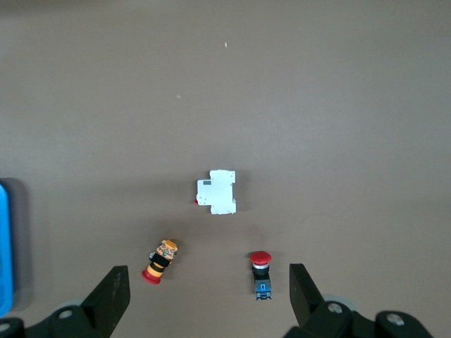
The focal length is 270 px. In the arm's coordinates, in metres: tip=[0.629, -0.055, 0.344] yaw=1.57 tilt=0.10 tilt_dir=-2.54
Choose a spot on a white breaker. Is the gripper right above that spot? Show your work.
White breaker: at (218, 192)
Spot straight below the gripper: (229, 198)
Error right in the picture ≈ -0.020 m
Error up in the picture ≈ 0.011 m
Picture right, in the arm's axes = (cos(yaw), sin(yaw)) = (cos(1.57), sin(1.57)) = (0.001, 1.000)
Picture up, in the arm's axes = (-sin(yaw), cos(yaw)) = (-1.000, 0.001)
Move = error right × picture right + error up × picture up = -0.020 × (0.001, 1.000) + 0.011 × (-1.000, 0.001) = (-0.011, -0.020) m
Target = tip + move = (0.629, -0.055) + (-0.011, -0.020) = (0.618, -0.075) m
Distance to move = √((-0.011)² + (-0.020)²) = 0.023 m
Lined up (within 0.02 m)? 0.023 ≥ 0.02, so no
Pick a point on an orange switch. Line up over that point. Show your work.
Orange switch: at (160, 260)
Spot straight below the gripper: (229, 198)
Error right in the picture ≈ -0.128 m
Error up in the picture ≈ -0.112 m
Picture right, in the arm's axes = (cos(yaw), sin(yaw)) = (cos(1.57), sin(1.57)) = (0.001, 1.000)
Picture up, in the arm's axes = (-sin(yaw), cos(yaw)) = (-1.000, 0.001)
Move = error right × picture right + error up × picture up = -0.128 × (0.001, 1.000) + (-0.112) × (-1.000, 0.001) = (0.112, -0.128) m
Target = tip + move = (0.629, -0.055) + (0.112, -0.128) = (0.741, -0.183) m
Distance to move = √(0.112² + (-0.128)²) = 0.170 m
Lined up to begin with (within 0.02 m)? 0.170 ≥ 0.02, so no
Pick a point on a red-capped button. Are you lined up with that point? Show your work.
Red-capped button: at (262, 273)
Spot straight below the gripper: (229, 198)
Error right in the picture ≈ 0.055 m
Error up in the picture ≈ -0.135 m
Picture right, in the arm's axes = (cos(yaw), sin(yaw)) = (cos(1.57), sin(1.57)) = (0.001, 1.000)
Picture up, in the arm's axes = (-sin(yaw), cos(yaw)) = (-1.000, 0.001)
Move = error right × picture right + error up × picture up = 0.055 × (0.001, 1.000) + (-0.135) × (-1.000, 0.001) = (0.135, 0.055) m
Target = tip + move = (0.629, -0.055) + (0.135, 0.055) = (0.764, 0.000) m
Distance to move = √(0.135² + 0.055²) = 0.146 m
Lined up (within 0.02 m)? 0.146 ≥ 0.02, so no
